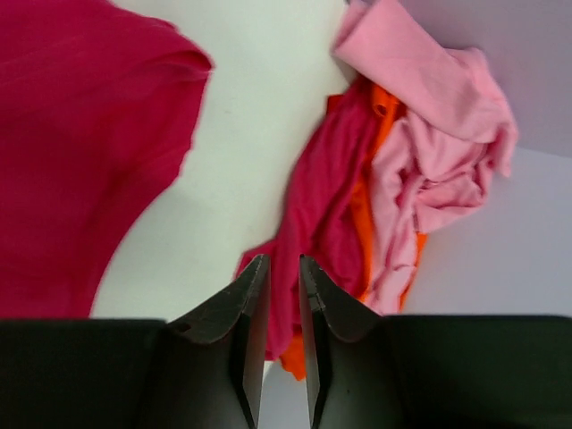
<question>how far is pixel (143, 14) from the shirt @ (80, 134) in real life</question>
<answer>8.1 centimeters</answer>
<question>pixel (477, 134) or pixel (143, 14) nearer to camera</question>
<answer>pixel (143, 14)</answer>
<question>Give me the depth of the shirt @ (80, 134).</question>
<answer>20.1 centimeters</answer>
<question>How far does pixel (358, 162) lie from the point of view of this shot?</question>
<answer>37.3 centimeters</answer>
